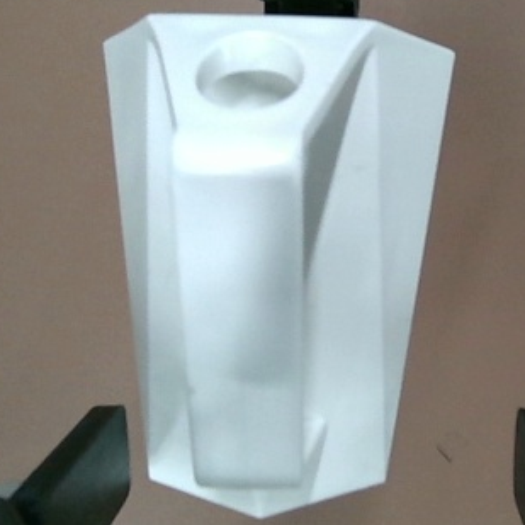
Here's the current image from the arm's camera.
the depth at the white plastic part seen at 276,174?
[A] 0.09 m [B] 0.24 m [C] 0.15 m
[C]
